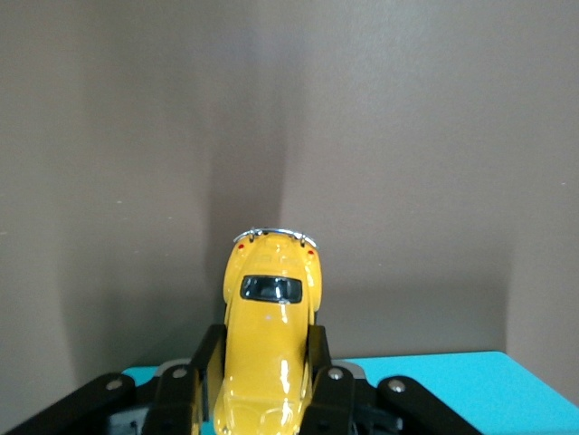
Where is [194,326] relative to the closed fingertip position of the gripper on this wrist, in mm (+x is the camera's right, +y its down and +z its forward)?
(-62, 21, 97)

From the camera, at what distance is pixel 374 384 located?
230 mm

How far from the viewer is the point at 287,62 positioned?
226 mm

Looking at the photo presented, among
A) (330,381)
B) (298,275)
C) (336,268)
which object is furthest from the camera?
(336,268)

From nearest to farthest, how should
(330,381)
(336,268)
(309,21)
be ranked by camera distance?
(330,381) < (309,21) < (336,268)

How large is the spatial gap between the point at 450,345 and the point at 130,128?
28.2cm

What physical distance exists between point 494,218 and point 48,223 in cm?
31.6

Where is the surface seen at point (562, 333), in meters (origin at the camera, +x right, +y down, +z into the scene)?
(0.209, 0.089, 0.268)

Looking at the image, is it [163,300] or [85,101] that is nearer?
[85,101]

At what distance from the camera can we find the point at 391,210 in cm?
24.7

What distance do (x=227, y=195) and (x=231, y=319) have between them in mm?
109

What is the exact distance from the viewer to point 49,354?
26.2 centimetres

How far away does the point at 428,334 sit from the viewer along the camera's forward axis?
26.6cm

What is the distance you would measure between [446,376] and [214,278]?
6.79 inches

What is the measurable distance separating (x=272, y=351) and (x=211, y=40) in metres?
0.191

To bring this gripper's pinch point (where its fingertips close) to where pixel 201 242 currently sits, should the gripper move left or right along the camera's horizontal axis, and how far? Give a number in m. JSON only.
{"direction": "left", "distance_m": 0.053}

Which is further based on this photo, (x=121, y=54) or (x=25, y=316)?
(x=25, y=316)

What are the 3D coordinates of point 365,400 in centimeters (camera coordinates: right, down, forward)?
(2.4, 5.7, 11.0)

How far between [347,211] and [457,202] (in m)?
0.078

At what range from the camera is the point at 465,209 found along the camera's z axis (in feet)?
0.812

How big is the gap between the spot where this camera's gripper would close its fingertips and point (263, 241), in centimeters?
4.9

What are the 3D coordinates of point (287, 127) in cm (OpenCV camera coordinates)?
(-0.3, -6.1, 23.4)

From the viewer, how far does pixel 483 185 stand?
244 mm

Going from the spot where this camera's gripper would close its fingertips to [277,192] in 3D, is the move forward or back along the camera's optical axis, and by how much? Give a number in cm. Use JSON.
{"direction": "forward", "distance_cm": 7.9}

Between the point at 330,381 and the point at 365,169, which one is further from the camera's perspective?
the point at 365,169

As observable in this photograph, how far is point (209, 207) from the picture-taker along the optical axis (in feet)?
0.799

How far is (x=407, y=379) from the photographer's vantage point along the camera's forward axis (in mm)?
110
